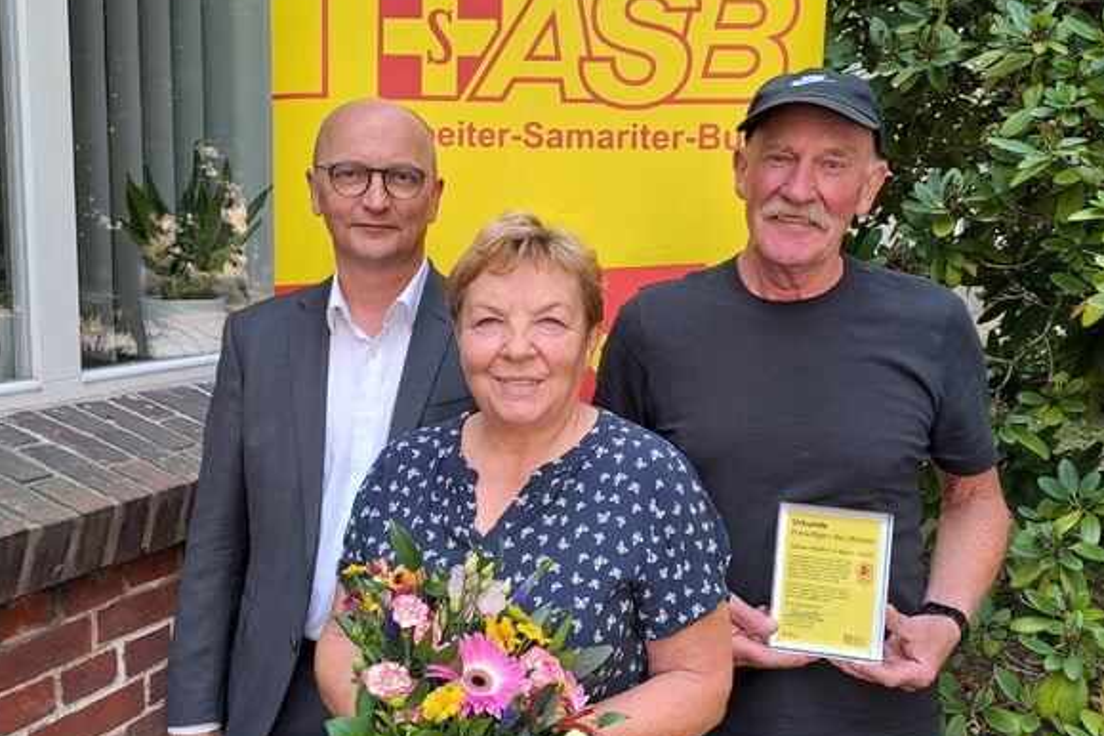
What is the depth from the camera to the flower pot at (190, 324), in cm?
334.8
